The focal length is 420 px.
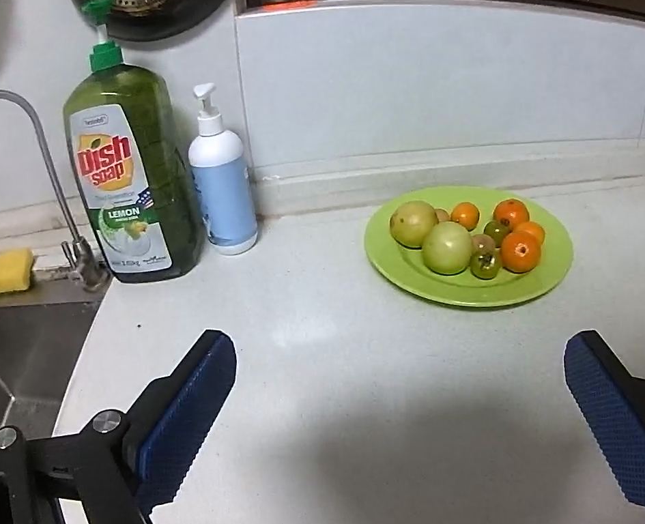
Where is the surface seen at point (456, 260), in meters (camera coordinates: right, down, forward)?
(0.125, -0.001, 0.378)

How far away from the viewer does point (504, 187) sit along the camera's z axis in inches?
20.84

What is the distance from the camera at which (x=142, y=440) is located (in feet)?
0.25

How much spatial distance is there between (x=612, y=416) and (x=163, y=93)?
0.43m

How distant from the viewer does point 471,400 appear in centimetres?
28.5

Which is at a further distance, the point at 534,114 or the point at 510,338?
the point at 534,114

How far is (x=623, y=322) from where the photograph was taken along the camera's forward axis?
31.1 centimetres

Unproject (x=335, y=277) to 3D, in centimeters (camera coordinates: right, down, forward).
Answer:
(1.3, 1.5, 42.3)

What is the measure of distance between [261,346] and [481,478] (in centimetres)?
20.8

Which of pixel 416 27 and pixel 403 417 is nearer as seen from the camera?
pixel 403 417

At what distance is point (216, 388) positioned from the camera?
10.8 cm

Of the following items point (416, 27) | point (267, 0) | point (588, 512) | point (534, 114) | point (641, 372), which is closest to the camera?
point (588, 512)

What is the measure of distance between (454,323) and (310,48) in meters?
0.33

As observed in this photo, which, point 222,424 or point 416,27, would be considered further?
point 416,27

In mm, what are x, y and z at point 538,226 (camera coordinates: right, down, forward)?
(224, -35, 396)

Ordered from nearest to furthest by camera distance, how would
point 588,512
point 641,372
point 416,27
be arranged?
point 588,512, point 641,372, point 416,27

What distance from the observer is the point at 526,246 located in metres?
0.37

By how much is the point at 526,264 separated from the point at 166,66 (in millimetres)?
449

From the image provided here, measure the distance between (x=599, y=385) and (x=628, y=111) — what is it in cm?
61.5

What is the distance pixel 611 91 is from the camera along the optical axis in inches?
18.18

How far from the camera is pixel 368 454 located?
0.867 feet

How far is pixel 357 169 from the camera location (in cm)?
51.7

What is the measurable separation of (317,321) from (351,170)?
8.82 inches
